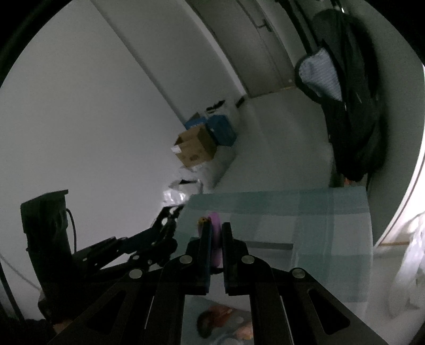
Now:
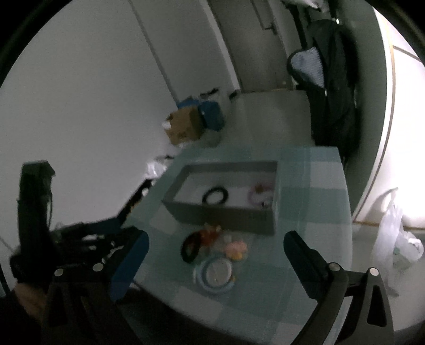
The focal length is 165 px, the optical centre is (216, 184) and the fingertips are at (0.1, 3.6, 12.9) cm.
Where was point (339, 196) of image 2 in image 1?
[363, 263]
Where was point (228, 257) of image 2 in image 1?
[239, 338]
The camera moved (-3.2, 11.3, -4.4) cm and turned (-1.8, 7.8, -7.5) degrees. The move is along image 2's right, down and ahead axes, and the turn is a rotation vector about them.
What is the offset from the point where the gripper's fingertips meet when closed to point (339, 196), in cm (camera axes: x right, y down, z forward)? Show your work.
Match in image 1: (363, 263)
Lens distortion: too large to triangulate
Estimated depth: about 21.5 cm
Right of the camera: about 20.2 cm
Down from the camera: about 1.9 cm
Offset = (right, down, depth) - fingertips = (20.2, 1.9, 21.5) - (0.1, 3.6, 12.9) = (20.1, -1.7, 8.6) cm
Between the fingers? no
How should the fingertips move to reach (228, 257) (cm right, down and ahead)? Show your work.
Match in image 1: (239, 338)
Lens distortion: too large to triangulate
Estimated depth: about 20.9 cm
Right of the camera: about 1.6 cm
Down from the camera: about 9.9 cm
Offset = (right, down, depth) - fingertips = (1.6, 9.9, 20.9) - (0.1, 3.6, 12.9) = (1.5, 6.3, 8.0) cm
Between the fingers? no
